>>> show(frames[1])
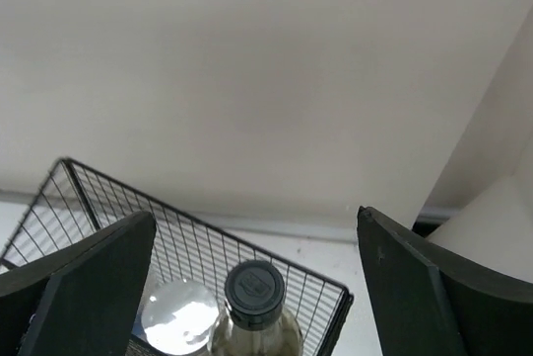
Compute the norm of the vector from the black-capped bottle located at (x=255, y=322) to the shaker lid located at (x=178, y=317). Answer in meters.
0.107 m

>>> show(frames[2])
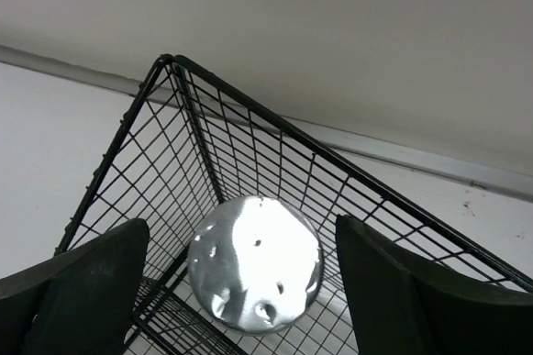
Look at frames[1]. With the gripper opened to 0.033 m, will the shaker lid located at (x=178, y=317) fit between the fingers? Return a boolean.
False

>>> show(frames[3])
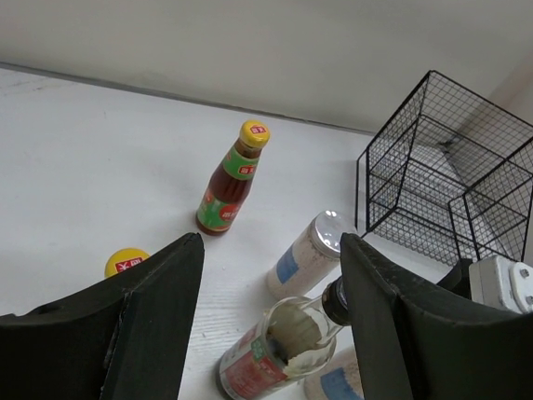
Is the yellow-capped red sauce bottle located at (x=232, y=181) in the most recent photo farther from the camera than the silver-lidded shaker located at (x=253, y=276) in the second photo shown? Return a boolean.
True

